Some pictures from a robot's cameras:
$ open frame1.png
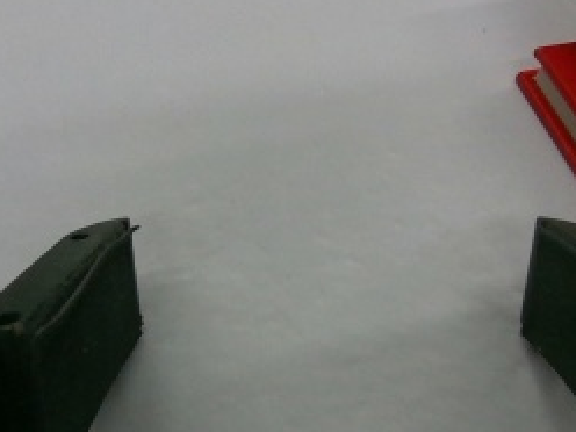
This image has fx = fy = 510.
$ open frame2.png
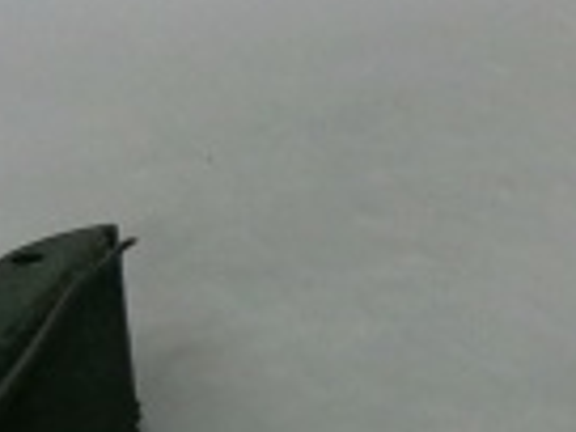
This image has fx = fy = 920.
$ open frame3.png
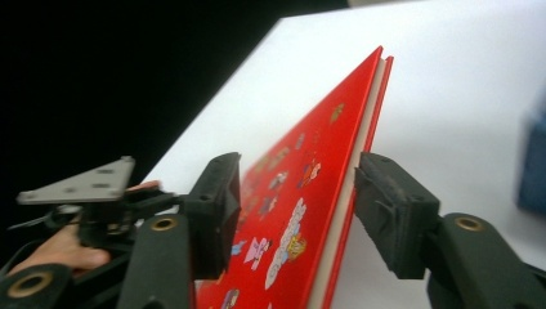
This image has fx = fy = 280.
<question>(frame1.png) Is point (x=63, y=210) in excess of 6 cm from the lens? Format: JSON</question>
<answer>{"answer": true}</answer>
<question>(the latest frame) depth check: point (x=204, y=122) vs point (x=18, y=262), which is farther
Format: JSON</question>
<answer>{"answer": "point (x=204, y=122)"}</answer>
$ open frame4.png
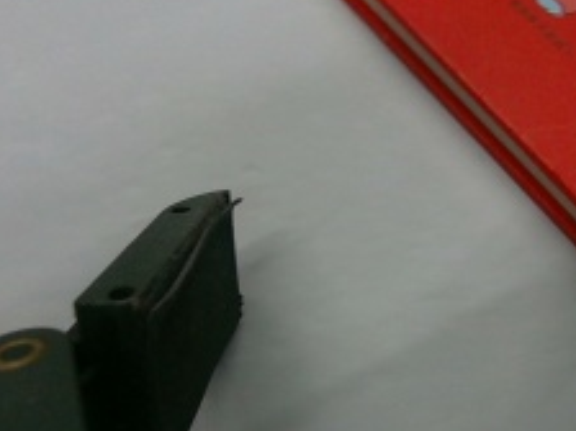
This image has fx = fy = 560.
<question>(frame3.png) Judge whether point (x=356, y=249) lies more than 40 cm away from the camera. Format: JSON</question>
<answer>{"answer": false}</answer>
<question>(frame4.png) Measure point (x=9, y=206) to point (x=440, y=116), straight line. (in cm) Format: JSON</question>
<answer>{"answer_cm": 9.1}</answer>
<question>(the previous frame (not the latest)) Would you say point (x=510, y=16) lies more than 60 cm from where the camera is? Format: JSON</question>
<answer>{"answer": false}</answer>
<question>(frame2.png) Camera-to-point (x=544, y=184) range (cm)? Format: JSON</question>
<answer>{"answer_cm": 11.2}</answer>
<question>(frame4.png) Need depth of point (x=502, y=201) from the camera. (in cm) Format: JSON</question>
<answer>{"answer_cm": 11.0}</answer>
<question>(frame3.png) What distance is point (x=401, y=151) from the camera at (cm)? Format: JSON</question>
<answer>{"answer_cm": 27.4}</answer>
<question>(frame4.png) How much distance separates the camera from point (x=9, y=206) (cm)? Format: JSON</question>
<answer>{"answer_cm": 12.2}</answer>
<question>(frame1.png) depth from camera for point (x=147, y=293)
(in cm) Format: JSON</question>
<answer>{"answer_cm": 10.5}</answer>
